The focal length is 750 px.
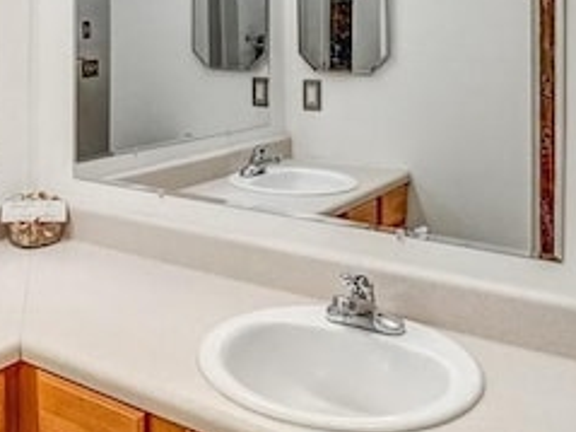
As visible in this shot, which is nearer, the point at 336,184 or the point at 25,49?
the point at 336,184

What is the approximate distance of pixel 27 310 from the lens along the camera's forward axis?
1563 mm

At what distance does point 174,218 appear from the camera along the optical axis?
6.38 feet

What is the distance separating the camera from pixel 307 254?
174 cm

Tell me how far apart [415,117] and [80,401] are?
0.89m

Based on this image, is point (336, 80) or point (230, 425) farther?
point (336, 80)

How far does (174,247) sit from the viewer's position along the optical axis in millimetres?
1898

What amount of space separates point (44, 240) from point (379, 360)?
3.18 ft

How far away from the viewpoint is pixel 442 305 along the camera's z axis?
1.60m

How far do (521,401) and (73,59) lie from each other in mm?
1382

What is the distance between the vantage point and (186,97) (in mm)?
1908

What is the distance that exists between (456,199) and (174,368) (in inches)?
26.2

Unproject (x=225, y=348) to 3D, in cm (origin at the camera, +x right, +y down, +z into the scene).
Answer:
(-12, 24, 144)

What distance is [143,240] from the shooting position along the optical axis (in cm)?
195

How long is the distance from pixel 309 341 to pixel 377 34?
660mm

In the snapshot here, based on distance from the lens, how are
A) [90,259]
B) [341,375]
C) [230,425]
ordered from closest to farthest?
[230,425], [341,375], [90,259]

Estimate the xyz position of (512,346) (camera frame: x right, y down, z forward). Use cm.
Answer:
(40, 23, 155)

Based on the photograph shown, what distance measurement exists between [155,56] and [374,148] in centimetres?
63

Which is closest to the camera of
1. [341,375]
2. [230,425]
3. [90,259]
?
[230,425]

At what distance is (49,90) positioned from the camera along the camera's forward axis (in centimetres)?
209

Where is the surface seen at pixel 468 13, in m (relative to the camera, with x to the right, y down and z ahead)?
(0.34, -0.40, 1.55)

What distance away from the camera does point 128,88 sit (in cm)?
198

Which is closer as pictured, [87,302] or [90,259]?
[87,302]
